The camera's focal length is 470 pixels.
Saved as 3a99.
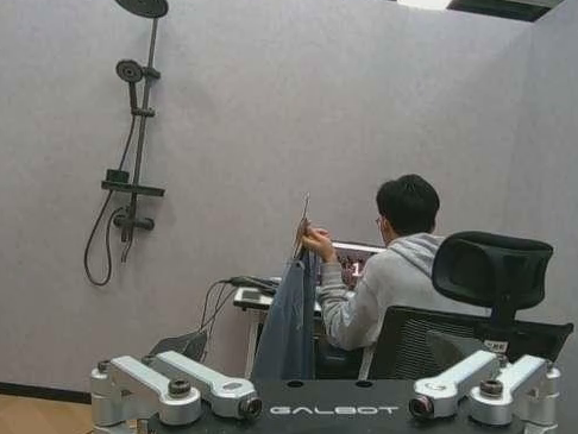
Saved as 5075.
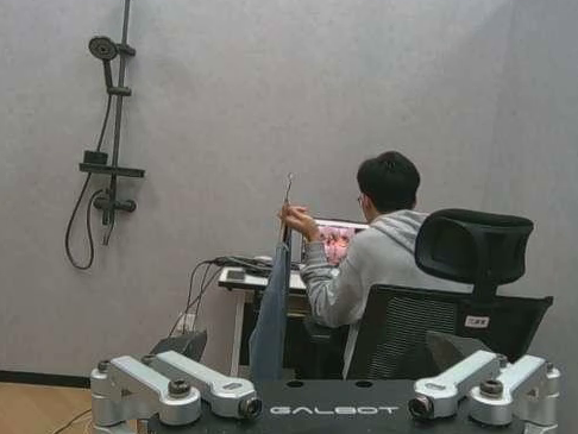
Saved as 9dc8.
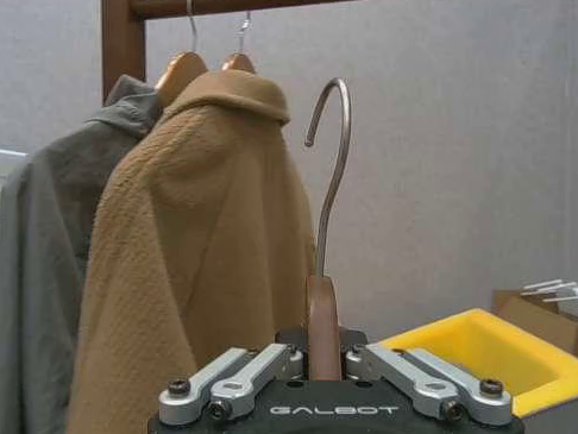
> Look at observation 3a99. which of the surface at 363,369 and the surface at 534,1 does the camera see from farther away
the surface at 534,1
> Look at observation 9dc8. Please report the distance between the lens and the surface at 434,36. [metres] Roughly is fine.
2.0 meters
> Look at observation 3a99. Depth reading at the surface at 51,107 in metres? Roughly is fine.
2.3 meters
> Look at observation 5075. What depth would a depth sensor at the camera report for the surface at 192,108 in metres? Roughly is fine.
2.2 meters
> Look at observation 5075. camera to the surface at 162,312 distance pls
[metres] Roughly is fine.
2.3 meters
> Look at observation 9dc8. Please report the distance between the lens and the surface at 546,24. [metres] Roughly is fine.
2.0 meters
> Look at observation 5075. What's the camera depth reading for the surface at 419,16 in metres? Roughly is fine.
2.3 meters
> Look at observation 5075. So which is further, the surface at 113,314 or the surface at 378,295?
the surface at 113,314
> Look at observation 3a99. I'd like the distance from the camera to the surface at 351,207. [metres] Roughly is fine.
2.3 meters
